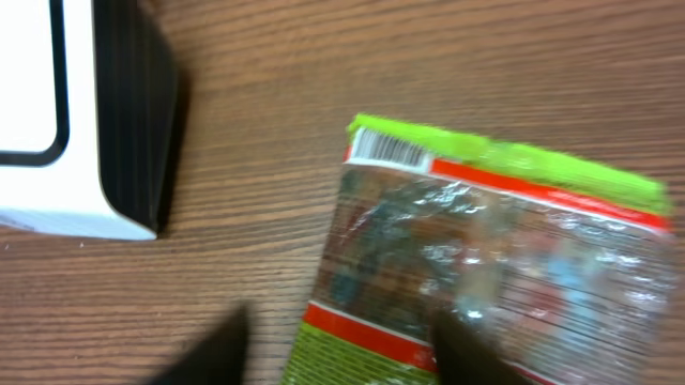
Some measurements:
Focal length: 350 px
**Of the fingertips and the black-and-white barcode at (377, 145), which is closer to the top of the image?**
The black-and-white barcode at (377, 145).

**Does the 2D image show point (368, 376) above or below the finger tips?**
Below.

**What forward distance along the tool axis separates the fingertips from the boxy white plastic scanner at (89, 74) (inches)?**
Around 2.7 in.

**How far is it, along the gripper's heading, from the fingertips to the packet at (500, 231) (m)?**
Around 0.076 m.

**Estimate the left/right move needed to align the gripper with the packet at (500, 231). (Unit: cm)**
Right by 7.9 cm.

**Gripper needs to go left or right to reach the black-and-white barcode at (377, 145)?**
Right.

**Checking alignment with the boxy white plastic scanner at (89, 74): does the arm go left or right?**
Left.

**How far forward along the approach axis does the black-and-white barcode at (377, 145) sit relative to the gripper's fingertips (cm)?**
Around 11.1 cm.

